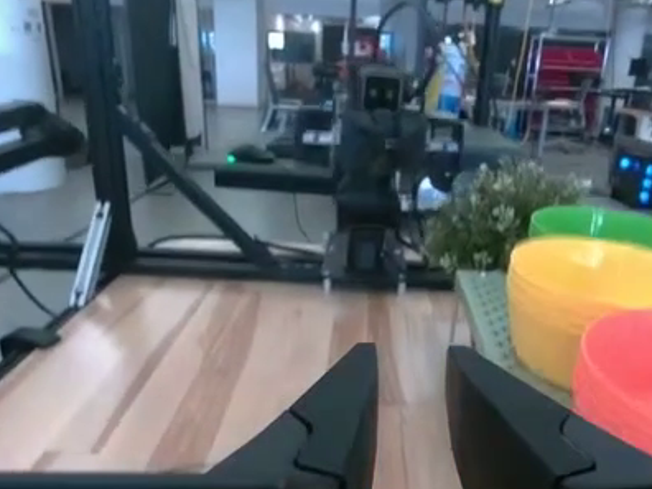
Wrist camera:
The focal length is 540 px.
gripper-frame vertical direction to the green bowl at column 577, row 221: down
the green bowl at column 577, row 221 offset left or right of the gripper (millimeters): 184 right
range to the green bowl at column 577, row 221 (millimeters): 477
